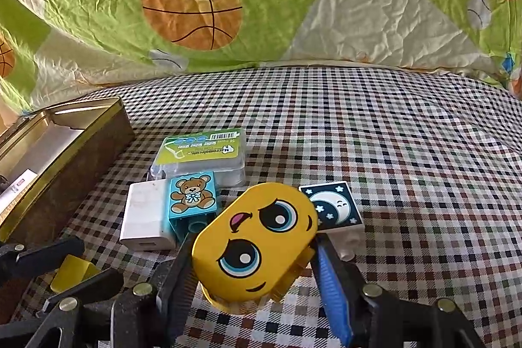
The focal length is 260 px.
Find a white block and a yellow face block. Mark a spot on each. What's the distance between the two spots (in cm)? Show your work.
White block: pixel (144, 230), depth ≈ 15.5 cm
Yellow face block: pixel (251, 251), depth ≈ 10.1 cm
Offset across the image ≈ 7.0 cm
Depth offset = 15.5 - 10.1 = 5.4 cm
Straight-line distance = sqrt(offset across the image^2 + depth offset^2) = sqrt(7.0^2 + 5.4^2) = 8.8 cm
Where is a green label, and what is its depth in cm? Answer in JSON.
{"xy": [220, 144], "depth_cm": 21.3}
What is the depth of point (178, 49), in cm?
37.6
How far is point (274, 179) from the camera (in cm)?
21.2
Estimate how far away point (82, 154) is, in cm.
21.1
